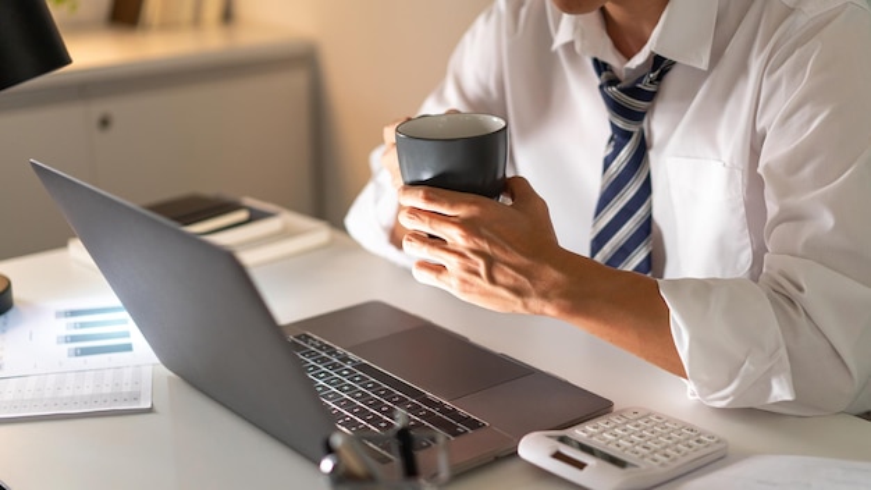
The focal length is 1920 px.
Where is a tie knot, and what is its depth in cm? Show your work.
Position in the image: (630, 93)
Edge pixels: (610, 114), (664, 57)
Apparent size = √((664 - 610)² + (114 - 57)²) = 79 px
Real size ≈ 6.8 cm
Distance = focal length · real size / apparent size = 1920 · 6.8 / 79 = 165.3 cm
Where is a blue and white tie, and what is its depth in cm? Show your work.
Position in the image: (626, 171)
Edge pixels: (621, 266), (657, 54)
Apparent size = √((657 - 621)² + (266 - 54)²) = 215 px
Real size ≈ 18.8 cm
Distance = focal length · real size / apparent size = 1920 · 18.8 / 215 = 167.9 cm
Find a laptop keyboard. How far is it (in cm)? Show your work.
Position in the image: (374, 394)
Edge pixels: (291, 344), (468, 433)
Apparent size = √((468 - 291)² + (433 - 344)²) = 198 px
Real size ≈ 14.4 cm
Distance = focal length · real size / apparent size = 1920 · 14.4 / 198 = 139.6 cm
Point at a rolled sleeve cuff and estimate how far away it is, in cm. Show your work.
Position in the image: (728, 343)
Edge pixels: (682, 280), (771, 402)
Apparent size = √((771 - 682)² + (402 - 280)²) = 151 px
Real size ≈ 10.9 cm
Distance = focal length · real size / apparent size = 1920 · 10.9 / 151 = 138.6 cm
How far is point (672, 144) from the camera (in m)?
1.661
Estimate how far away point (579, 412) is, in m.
1.377
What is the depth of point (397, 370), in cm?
145.0
